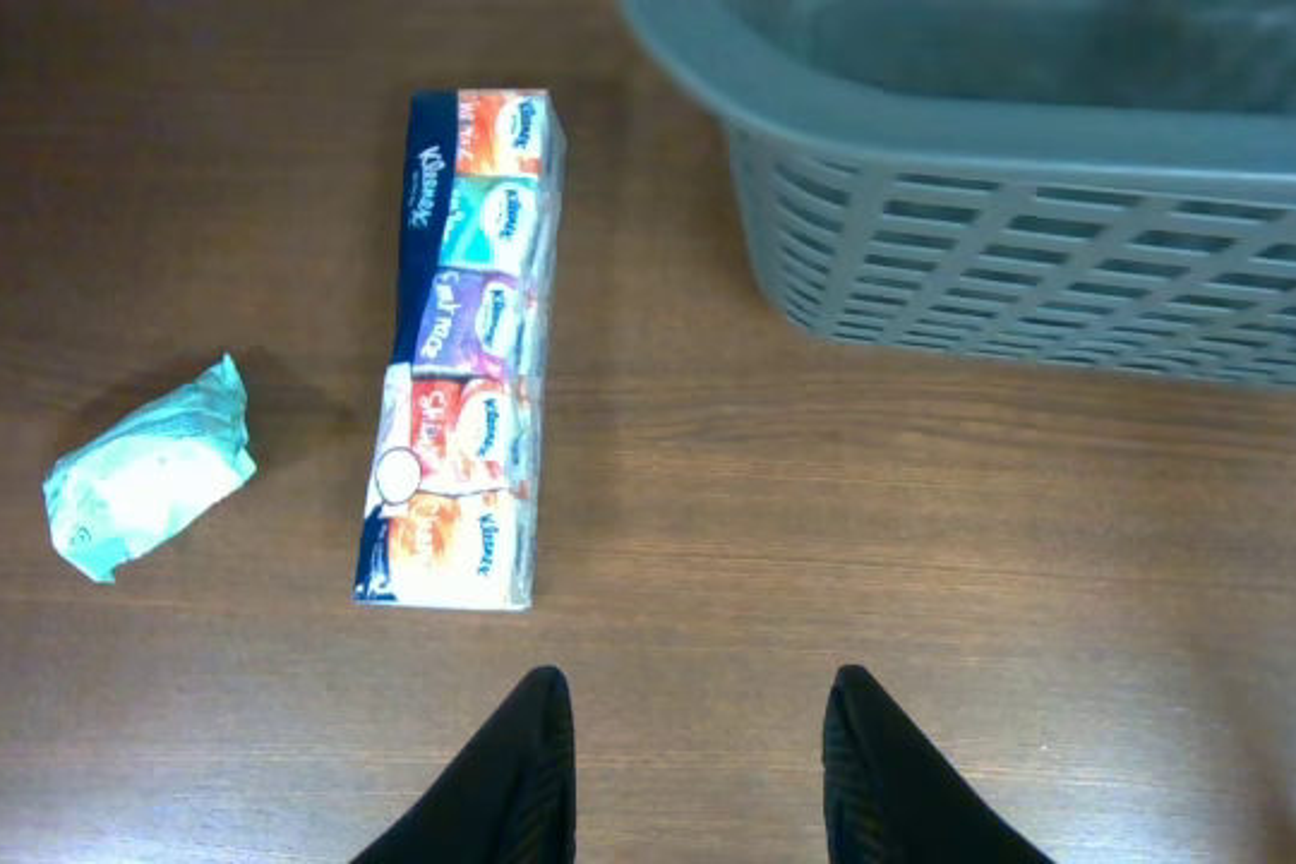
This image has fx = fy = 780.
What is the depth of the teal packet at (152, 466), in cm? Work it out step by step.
Actual span ≈ 5.9 cm
Opposite edges: (121, 423), (192, 520)
Span in pixels = √((192 - 121)² + (520 - 423)²) = 120 px
Distance from the camera = focal length · actual span / span in pixels = 780 · 5.9 / 120 = 38.4 cm
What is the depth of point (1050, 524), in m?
0.42
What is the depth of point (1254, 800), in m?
0.39
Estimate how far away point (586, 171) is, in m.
0.46
